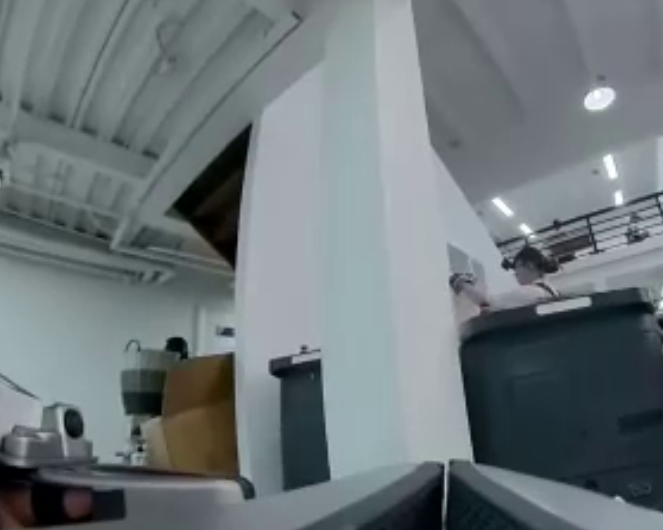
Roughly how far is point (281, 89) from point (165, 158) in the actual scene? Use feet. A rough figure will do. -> 3 ft
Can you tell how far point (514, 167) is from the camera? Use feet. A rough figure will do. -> 19 ft
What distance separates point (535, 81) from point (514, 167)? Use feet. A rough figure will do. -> 5 ft
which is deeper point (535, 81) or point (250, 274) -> point (535, 81)
